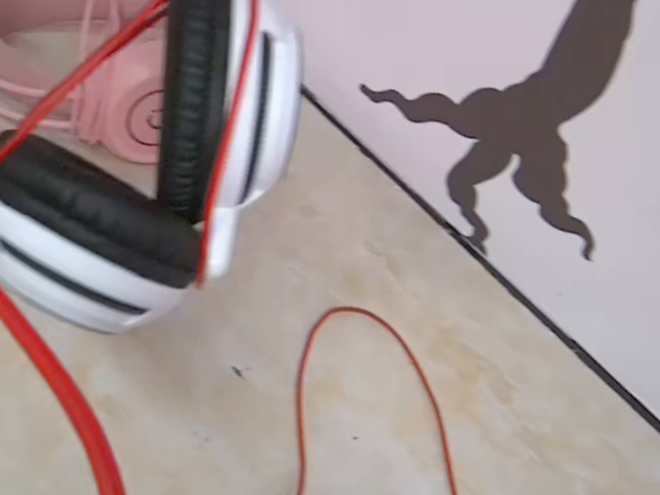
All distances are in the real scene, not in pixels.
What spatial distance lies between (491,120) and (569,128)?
0.063 meters

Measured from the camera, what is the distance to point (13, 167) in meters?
0.233

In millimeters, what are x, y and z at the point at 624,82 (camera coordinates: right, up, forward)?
(222, 125, 642)

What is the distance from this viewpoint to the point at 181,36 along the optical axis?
0.829ft

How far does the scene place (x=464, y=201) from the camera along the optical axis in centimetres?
73.6

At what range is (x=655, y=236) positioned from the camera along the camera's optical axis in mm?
678

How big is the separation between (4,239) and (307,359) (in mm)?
314

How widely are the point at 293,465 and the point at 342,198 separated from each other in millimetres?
260

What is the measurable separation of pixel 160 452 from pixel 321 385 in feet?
0.467

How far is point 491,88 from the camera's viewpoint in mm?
687

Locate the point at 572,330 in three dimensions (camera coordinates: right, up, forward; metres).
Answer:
(0.212, -0.073, 0.735)

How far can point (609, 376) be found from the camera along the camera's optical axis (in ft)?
2.390

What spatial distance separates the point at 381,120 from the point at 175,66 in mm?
501

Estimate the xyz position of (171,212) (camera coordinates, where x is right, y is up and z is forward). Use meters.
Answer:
(-0.064, 0.013, 0.264)

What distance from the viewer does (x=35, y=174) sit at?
0.763ft

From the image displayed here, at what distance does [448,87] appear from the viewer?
2.301ft

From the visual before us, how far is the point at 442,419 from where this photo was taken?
55.8 centimetres
